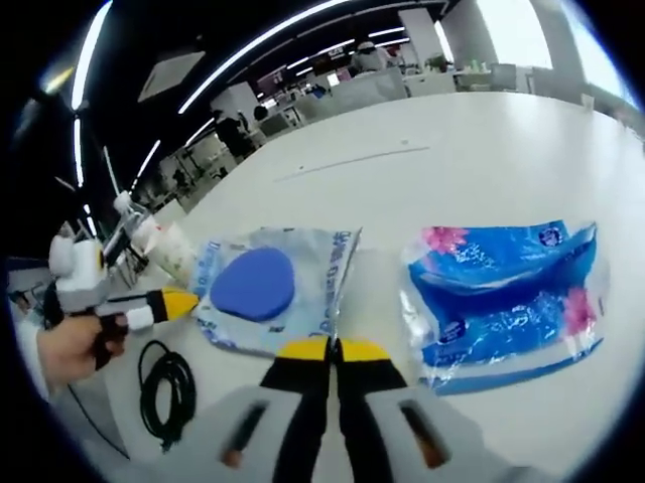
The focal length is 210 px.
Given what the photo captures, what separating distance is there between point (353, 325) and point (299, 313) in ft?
0.131

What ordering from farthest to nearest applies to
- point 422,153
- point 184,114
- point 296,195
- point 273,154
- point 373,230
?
1. point 184,114
2. point 273,154
3. point 296,195
4. point 422,153
5. point 373,230

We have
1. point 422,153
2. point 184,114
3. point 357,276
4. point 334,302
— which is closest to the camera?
point 334,302

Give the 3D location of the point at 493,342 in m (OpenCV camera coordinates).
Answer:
(0.084, 0.051, 0.077)

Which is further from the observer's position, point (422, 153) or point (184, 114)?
point (184, 114)

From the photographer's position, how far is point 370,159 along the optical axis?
30.7cm

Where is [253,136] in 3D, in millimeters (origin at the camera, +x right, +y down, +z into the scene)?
(-1323, -1840, 3055)

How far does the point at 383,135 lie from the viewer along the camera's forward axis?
0.374 meters

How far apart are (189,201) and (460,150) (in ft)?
17.364

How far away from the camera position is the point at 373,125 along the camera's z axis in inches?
17.99

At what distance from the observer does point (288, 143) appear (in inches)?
27.11

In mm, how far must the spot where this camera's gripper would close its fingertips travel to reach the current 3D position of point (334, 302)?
21

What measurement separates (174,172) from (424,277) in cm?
583.8

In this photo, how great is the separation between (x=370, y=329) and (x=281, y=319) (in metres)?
0.066

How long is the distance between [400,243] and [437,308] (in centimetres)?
7.7

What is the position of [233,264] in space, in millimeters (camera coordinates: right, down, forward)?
(-108, 21, 214)

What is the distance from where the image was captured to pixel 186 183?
4236 millimetres

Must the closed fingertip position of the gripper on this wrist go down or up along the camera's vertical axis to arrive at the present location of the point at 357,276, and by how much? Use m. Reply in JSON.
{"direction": "up", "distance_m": 0.032}

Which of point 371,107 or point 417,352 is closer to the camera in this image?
point 417,352

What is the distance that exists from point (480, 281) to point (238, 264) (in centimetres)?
21.4

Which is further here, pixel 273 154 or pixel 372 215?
pixel 273 154

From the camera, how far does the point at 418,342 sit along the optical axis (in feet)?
0.289

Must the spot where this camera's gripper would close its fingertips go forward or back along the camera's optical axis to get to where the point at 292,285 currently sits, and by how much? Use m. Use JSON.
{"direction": "forward", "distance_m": 0.034}

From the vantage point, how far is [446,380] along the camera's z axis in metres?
0.077

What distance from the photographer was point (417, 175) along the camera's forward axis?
0.736 ft

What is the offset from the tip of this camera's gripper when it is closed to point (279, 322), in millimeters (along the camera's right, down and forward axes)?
(-50, 2, 18)

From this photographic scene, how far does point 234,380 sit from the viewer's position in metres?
0.125
